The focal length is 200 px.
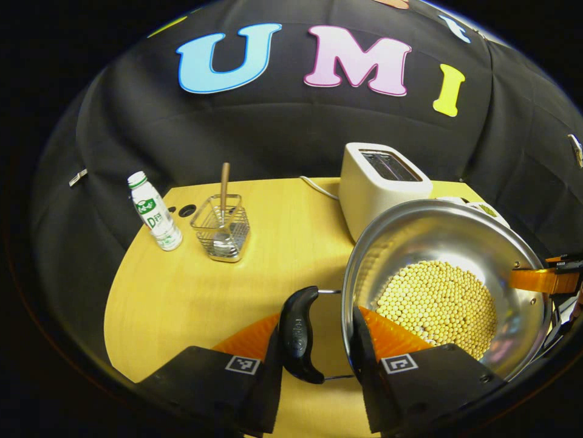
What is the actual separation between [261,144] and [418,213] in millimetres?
577

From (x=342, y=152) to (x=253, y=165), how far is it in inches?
12.73

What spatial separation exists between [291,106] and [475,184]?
1.020 m

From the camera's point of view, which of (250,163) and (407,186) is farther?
(250,163)

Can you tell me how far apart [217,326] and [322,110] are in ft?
2.265

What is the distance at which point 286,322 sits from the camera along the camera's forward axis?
0.344ft

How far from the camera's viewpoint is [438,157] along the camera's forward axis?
2.216 ft

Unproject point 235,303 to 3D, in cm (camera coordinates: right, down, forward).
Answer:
(-10.0, 16.0, 29.7)

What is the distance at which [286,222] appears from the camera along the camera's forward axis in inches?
17.88

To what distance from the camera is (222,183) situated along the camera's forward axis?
1.197 feet

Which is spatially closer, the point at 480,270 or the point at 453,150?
the point at 480,270

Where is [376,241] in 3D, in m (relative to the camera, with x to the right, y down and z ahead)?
(0.074, 0.022, 0.159)

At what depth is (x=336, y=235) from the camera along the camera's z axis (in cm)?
41.4

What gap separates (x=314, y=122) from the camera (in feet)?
1.881

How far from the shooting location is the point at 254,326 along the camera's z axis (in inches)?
4.10

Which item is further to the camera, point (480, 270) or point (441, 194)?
point (441, 194)

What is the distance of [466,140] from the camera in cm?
58.3

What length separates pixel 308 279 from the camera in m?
0.334

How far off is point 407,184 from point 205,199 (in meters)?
0.517

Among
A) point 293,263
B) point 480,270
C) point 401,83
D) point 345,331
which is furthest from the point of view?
point 401,83

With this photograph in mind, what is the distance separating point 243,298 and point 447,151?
3.303 ft

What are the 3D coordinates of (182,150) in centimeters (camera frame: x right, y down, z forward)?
(-38.9, -26.3, 56.6)

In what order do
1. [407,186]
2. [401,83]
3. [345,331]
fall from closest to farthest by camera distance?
[345,331] < [407,186] < [401,83]
